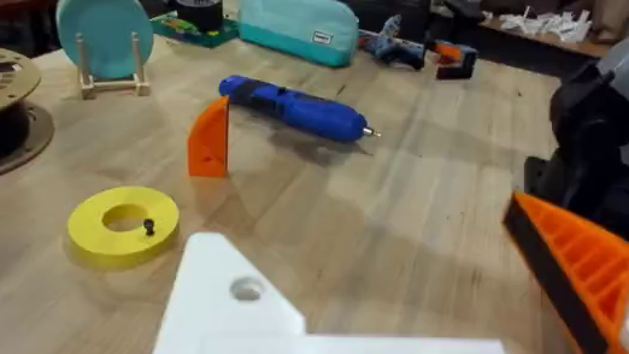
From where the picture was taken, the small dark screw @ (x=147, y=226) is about 35.5 centimetres away.
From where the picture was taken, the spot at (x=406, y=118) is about 64.8 centimetres away.
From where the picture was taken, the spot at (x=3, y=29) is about 247.9 centimetres away.
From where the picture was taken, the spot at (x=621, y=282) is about 16.6 centimetres away.
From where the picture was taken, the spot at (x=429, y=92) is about 74.1 centimetres away.
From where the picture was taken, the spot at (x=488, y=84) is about 80.5 centimetres away.
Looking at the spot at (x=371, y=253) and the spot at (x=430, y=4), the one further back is the spot at (x=430, y=4).
